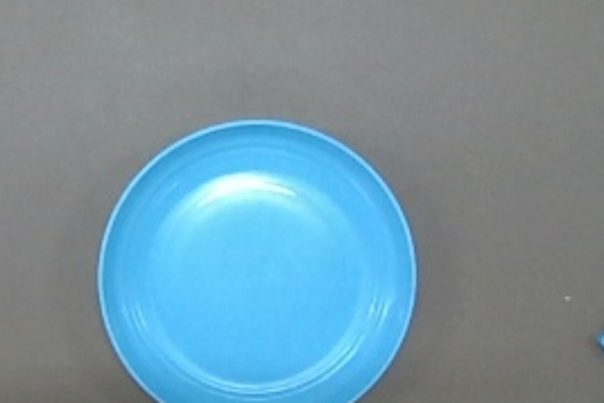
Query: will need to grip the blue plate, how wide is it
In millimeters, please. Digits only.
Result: 197
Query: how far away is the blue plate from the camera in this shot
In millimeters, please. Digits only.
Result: 563
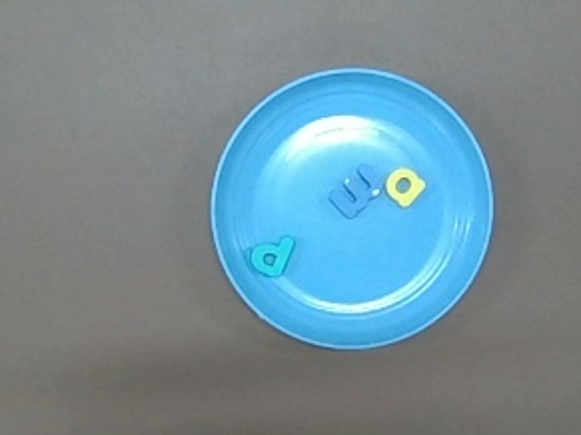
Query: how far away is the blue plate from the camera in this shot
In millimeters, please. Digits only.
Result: 564
